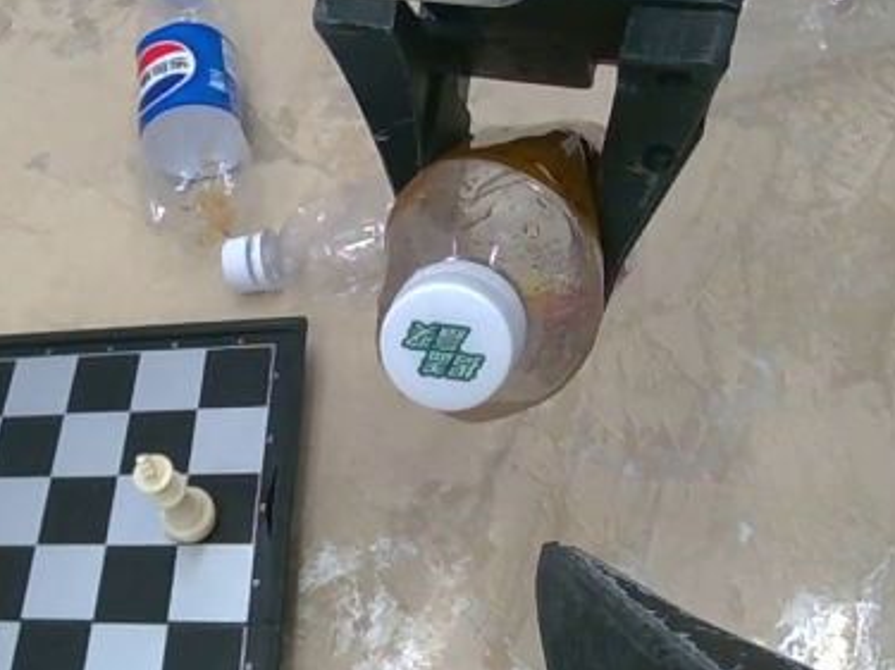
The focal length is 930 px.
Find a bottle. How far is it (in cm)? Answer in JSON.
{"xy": [194, 151], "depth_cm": 50.6}
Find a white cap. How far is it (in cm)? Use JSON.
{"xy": [454, 325], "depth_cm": 19.6}
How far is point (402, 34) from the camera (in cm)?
22.2
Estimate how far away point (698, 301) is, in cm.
45.4
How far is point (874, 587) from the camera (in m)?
0.38
